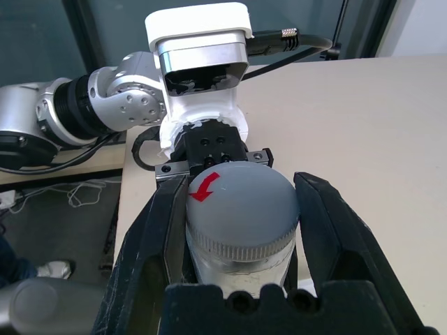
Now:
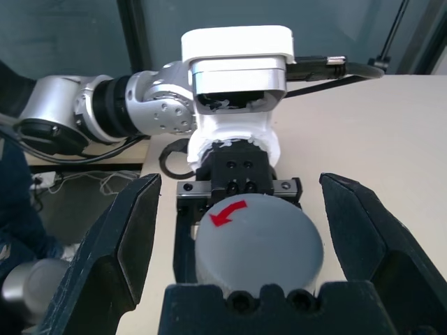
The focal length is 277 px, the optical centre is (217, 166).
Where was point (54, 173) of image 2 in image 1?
[13, 192]
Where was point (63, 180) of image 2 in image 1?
[25, 198]
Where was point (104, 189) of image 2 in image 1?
[72, 201]
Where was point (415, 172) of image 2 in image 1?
[372, 146]
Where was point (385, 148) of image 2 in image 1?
[344, 126]
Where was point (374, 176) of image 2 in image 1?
[338, 153]
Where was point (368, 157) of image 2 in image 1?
[330, 136]
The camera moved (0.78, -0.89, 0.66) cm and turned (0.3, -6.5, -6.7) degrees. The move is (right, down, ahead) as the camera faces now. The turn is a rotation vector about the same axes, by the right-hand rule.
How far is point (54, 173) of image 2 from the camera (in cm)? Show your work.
Same point in image 1: (13, 192)
Lens distortion: small
Corrected for the turn = (13, 192) rotated by (-0.3, 6.5, 6.7) degrees = (56, 171)
Parallax in x = 56 - 54 = 2 px, too small to triangulate
Depth ≈ 114.8 cm
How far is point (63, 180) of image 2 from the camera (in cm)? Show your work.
Same point in image 1: (25, 198)
Lens distortion: small
Corrected for the turn = (25, 198) rotated by (-0.3, 6.5, 6.7) degrees = (66, 178)
Parallax in x = 66 - 63 = 3 px, too small to triangulate
Depth ≈ 114.4 cm
